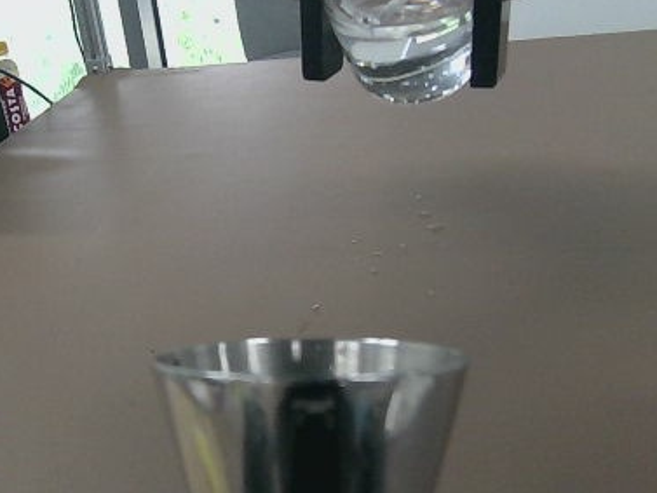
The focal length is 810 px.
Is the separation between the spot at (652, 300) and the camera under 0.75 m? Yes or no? yes
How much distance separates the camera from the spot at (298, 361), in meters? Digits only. 0.176
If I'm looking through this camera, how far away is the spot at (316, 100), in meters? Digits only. 1.007
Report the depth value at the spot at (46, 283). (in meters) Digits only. 0.623
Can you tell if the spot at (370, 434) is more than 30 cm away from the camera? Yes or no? no
